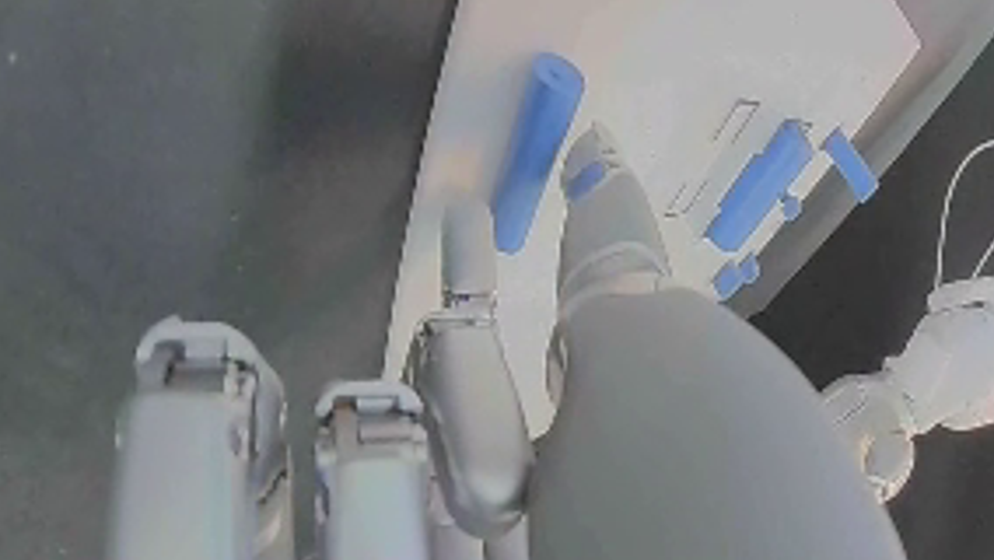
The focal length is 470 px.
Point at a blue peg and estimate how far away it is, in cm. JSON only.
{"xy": [537, 152], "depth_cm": 11.6}
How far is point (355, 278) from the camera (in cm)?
13.7
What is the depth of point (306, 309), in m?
0.13
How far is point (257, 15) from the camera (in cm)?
6.7
